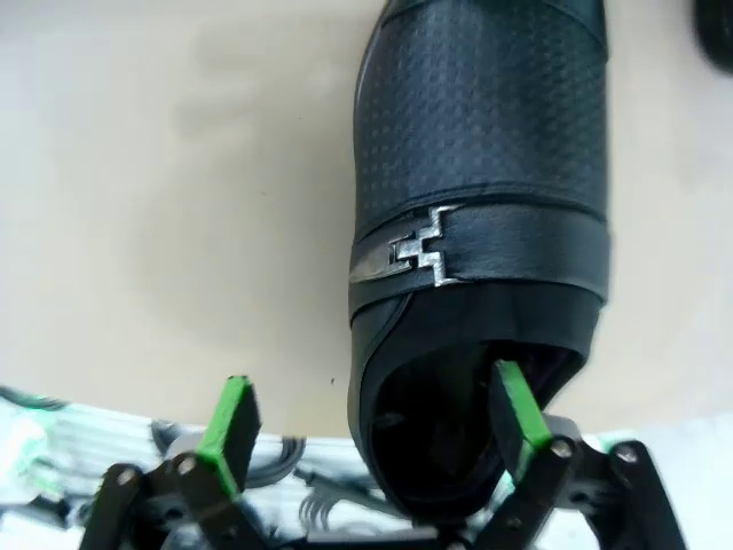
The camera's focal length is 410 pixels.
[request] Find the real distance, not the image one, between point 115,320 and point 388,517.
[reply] ~509 mm
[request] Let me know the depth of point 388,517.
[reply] Around 551 mm.
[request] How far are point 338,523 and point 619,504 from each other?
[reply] 572 mm
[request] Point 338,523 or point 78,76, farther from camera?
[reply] That would be point 338,523.
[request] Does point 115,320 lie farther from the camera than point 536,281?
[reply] Yes
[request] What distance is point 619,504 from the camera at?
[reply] It's 76 mm away.
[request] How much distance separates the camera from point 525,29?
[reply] It's about 112 mm away.
